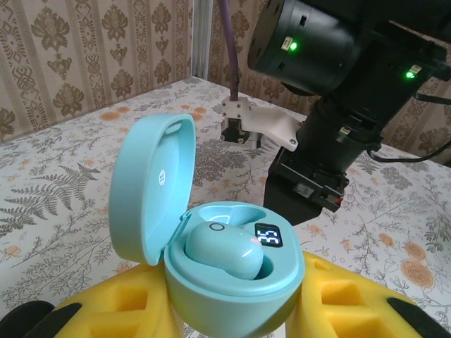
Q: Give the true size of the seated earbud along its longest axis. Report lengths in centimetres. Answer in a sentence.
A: I make the seated earbud about 2.0 cm.
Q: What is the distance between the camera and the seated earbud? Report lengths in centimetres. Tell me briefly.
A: Somewhere near 6.8 cm.
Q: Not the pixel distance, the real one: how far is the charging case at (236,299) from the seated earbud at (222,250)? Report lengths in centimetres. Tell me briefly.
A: Just about 1.2 cm.
